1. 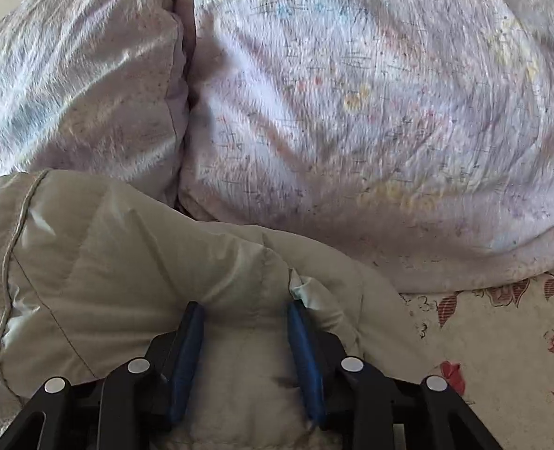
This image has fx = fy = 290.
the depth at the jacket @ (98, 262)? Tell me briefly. Approximately 11.0 centimeters.
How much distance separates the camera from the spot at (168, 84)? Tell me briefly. I'd estimate 19.4 centimeters.
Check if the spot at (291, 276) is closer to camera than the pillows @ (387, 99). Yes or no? Yes
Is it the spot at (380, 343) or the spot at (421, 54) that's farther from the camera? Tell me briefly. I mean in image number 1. It would be the spot at (421, 54).
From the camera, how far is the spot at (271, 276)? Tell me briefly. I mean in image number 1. Somewhere near 11.9 centimeters.
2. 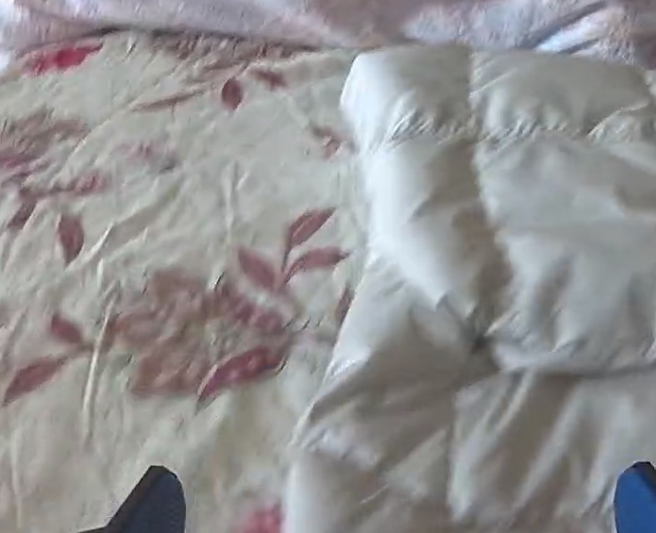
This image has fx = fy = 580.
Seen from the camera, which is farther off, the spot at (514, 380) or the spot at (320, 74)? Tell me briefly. Farther: the spot at (320, 74)
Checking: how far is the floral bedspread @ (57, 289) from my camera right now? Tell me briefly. About 24.9 centimeters from the camera.
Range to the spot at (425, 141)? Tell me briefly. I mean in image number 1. The spot at (425, 141) sits about 16.8 centimeters away.
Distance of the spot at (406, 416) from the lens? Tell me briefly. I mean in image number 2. I'd say 17.7 centimeters.
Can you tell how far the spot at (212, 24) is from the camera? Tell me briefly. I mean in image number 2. 43.5 centimeters from the camera.
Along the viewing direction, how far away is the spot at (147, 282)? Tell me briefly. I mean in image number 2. The camera is 25.5 centimeters from the spot at (147, 282).
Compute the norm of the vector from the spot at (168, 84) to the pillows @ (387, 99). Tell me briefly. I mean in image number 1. 15.9 centimeters
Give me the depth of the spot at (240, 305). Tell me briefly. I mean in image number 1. 11.6 centimeters or so.
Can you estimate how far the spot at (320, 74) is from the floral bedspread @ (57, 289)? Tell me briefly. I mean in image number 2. About 24.6 centimeters, straight-line.
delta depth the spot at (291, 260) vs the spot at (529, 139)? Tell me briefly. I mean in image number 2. It's 4.1 centimeters farther away.
